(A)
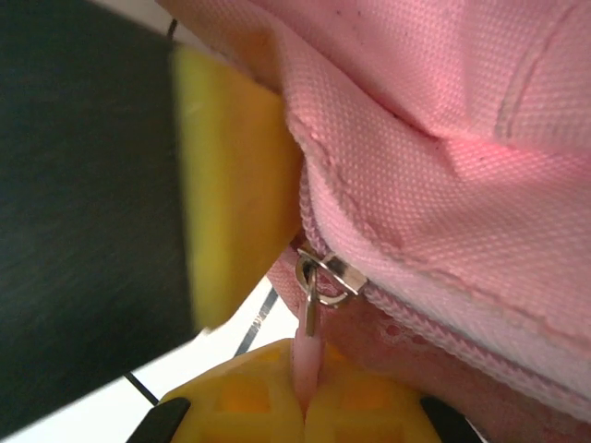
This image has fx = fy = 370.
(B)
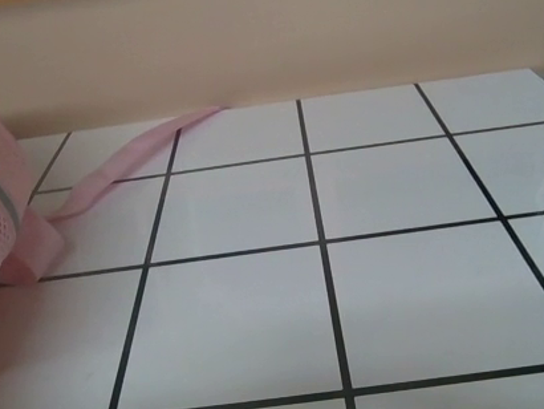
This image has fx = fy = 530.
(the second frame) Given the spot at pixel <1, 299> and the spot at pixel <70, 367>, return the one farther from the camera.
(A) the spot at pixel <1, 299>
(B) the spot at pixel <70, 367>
A
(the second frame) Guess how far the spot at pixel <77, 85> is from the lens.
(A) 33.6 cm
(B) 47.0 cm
B
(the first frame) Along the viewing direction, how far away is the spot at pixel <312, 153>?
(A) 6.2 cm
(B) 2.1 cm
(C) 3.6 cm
A
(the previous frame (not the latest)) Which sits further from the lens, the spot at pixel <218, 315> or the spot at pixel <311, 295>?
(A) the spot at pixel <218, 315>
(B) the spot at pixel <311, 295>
B
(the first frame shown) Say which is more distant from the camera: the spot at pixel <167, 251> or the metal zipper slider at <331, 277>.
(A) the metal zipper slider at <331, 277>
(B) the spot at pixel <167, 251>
A
